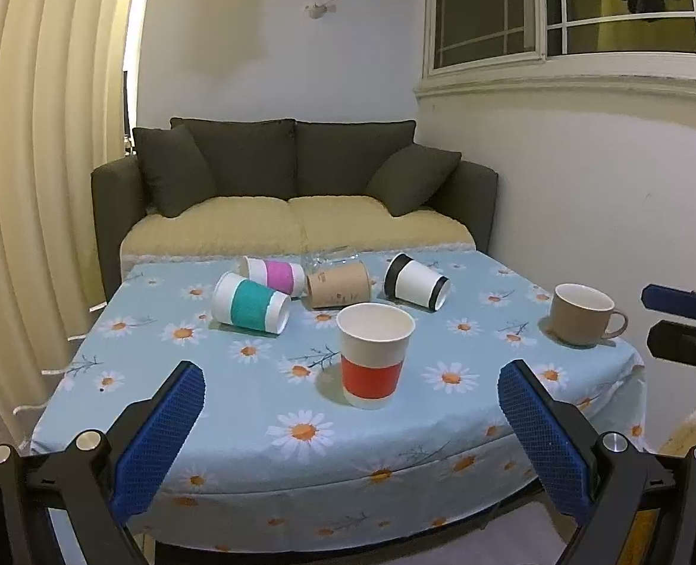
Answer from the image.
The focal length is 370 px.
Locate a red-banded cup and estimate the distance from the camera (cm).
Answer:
(375,355), 32 cm
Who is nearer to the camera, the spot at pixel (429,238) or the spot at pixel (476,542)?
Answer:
spot at pixel (476,542)
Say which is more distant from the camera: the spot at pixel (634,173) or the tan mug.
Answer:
spot at pixel (634,173)
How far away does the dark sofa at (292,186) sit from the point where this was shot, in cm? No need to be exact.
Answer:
152
